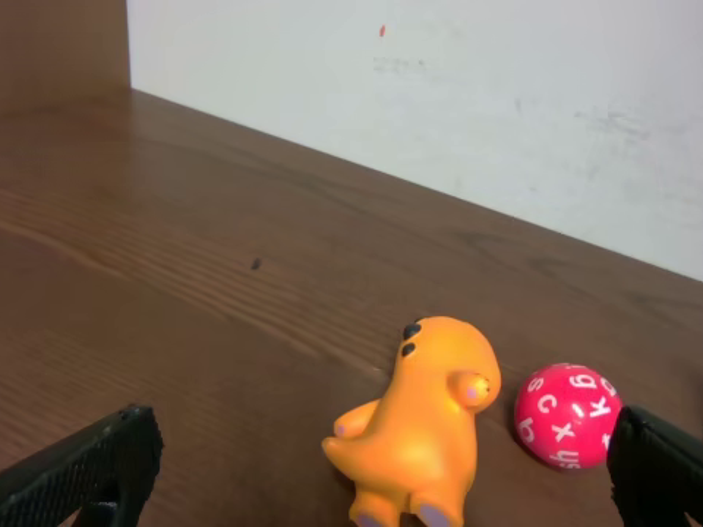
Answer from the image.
Depth-wise, the surface at (114,95) exceeds the surface at (378,224) by 15.5 cm.
The surface at (481,400) and the surface at (237,290) differ in depth, and the closer of them is the surface at (481,400).
The surface at (378,445) sits 22.2 cm from the camera.
The surface at (216,141) sits 61.2 cm from the camera.
In camera coordinates, the surface at (432,275) has a depth of 45.3 cm.
